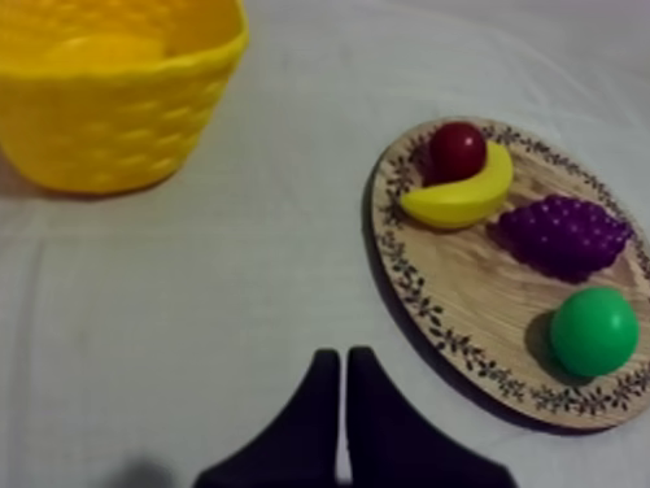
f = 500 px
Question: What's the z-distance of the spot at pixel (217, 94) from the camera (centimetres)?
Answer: 30.4

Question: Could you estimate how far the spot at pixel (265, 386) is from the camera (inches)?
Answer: 11.2

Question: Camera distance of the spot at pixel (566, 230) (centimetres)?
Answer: 37.4

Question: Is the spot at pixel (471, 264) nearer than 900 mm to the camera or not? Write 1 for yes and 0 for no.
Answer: 1

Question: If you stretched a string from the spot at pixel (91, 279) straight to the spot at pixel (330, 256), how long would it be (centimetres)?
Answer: 16.4

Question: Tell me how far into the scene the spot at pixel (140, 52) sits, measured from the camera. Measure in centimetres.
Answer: 42.9

